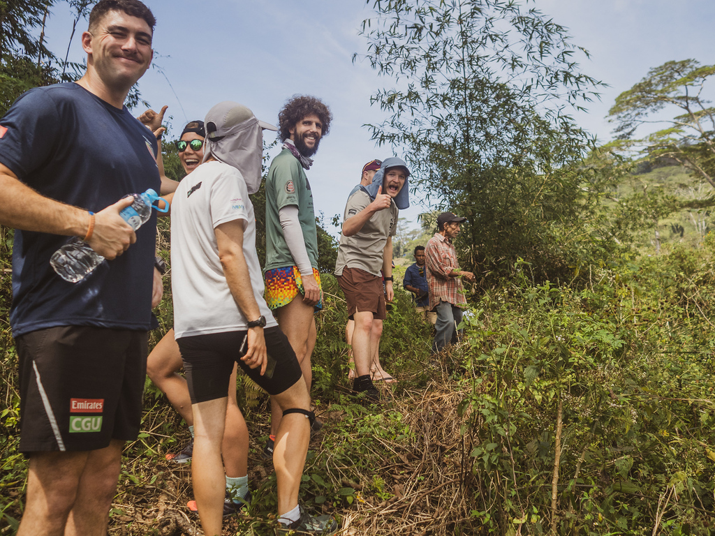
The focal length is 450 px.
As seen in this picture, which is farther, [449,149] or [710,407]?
[449,149]

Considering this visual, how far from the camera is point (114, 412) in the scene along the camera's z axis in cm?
141

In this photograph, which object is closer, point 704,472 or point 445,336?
point 704,472

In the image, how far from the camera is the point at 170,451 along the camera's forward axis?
2.88 meters

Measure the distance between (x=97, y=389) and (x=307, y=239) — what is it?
1630mm

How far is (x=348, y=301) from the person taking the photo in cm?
378

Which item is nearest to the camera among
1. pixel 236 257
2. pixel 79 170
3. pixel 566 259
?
pixel 79 170

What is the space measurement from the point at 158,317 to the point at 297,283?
62.0 inches

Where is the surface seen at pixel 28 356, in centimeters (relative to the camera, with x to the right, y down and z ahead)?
(-94, 26, 128)

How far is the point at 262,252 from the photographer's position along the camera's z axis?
6.86 m

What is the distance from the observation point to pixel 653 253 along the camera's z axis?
12852 mm

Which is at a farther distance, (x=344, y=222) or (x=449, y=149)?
(x=449, y=149)

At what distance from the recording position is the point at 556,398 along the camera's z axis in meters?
2.04

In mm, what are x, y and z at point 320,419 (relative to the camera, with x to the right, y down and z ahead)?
(-274, 1115, 3273)

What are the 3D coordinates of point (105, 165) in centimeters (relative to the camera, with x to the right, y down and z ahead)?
(-82, -34, 146)

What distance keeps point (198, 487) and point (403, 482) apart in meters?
1.13

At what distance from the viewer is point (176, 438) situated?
9.65ft

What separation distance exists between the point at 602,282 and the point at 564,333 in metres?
3.82

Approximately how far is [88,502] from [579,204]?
803cm

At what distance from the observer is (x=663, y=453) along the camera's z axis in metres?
2.12

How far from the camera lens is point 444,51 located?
6.79 meters

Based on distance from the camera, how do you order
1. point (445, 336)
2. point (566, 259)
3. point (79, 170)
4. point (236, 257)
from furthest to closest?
point (566, 259)
point (445, 336)
point (236, 257)
point (79, 170)

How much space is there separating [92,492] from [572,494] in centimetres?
184
